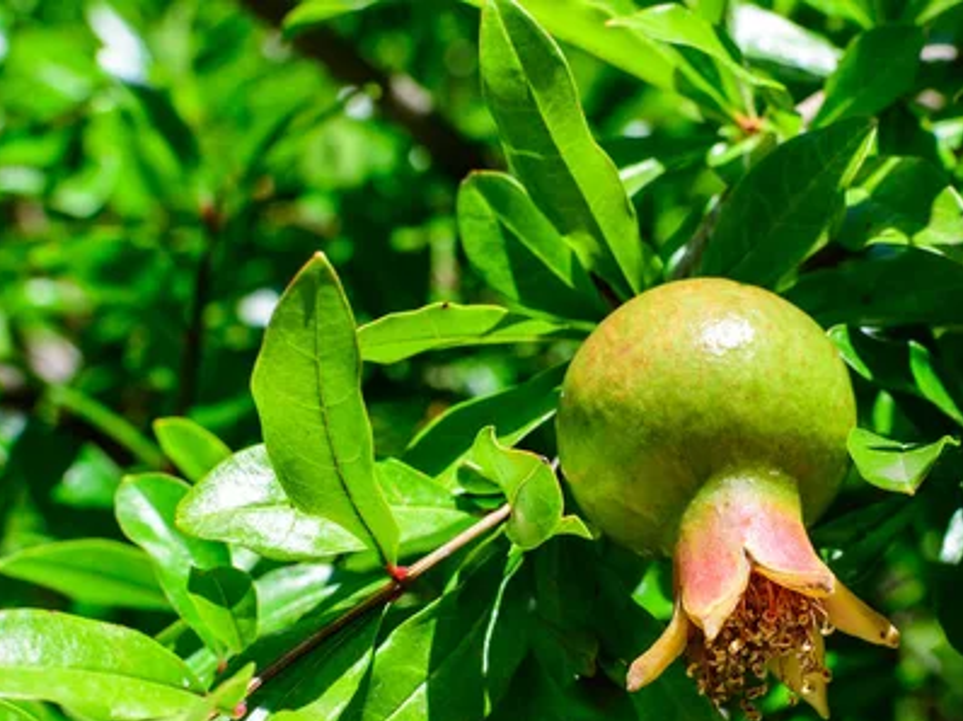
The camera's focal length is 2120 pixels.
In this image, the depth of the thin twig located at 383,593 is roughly thirty-three centimetres.
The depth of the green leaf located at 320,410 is thirty-one centimetres.
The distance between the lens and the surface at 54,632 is thirty centimetres.
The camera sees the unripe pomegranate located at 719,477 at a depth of thirty-one centimetres.
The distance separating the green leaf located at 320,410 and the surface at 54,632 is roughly five centimetres.
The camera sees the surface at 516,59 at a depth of thirty-three centimetres.
